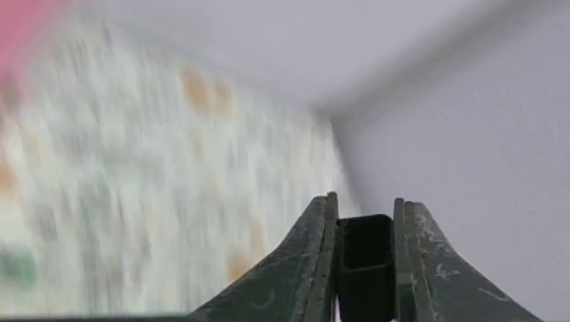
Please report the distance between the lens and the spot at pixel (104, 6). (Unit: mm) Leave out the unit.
610
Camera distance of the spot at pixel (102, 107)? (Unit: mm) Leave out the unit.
549
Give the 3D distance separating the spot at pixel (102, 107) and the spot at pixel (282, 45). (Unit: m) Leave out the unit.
0.249
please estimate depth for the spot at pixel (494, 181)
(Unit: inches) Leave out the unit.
28.1
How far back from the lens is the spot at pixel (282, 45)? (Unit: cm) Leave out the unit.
72.6
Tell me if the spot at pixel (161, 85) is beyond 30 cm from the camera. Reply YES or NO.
YES
